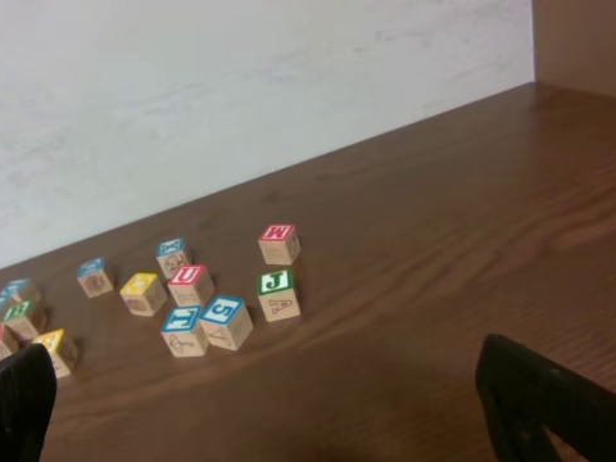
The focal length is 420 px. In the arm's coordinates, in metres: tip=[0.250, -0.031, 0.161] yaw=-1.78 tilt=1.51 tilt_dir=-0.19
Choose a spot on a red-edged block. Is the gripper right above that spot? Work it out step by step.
Red-edged block: at (191, 282)
Where the gripper would land: below the image
Offset right in the image ≈ -0.105 m
Offset up in the image ≈ 0.254 m
Image right, in the arm's axes = (cos(yaw), sin(yaw)) = (cos(-1.78), sin(-1.78)) = (-0.208, -0.978)
Image up, in the arm's axes = (-sin(yaw), cos(yaw)) = (0.978, -0.208)
Move = offset right × image right + offset up × image up = -0.105 × (-0.208, -0.978) + 0.254 × (0.978, -0.208) = (0.270, 0.050) m
New position = tip + move = (0.250, -0.031) + (0.270, 0.050) = (0.520, 0.019) m
Length of the move = √(0.270² + 0.050²) = 0.275 m
Lined up (within 0.02 m)? 0.275 ≥ 0.02, so no
